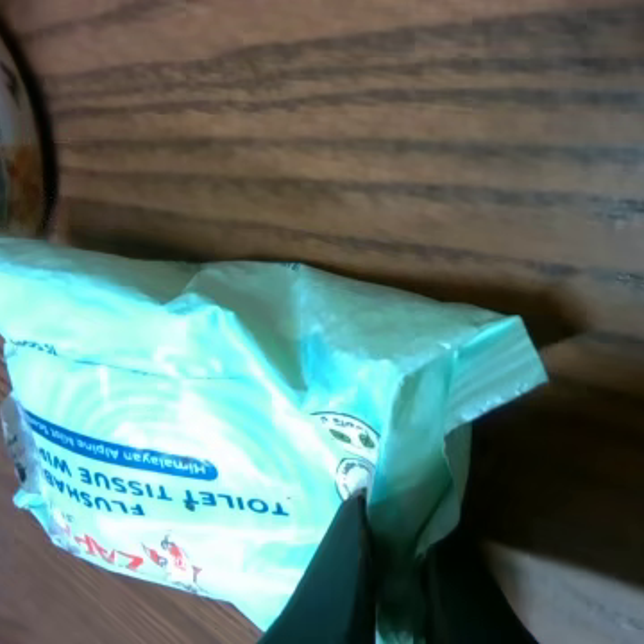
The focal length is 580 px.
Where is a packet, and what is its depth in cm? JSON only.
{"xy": [242, 390], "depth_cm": 9.1}
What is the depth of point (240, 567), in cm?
10.4
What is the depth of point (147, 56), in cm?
10.8
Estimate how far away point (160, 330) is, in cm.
9.2
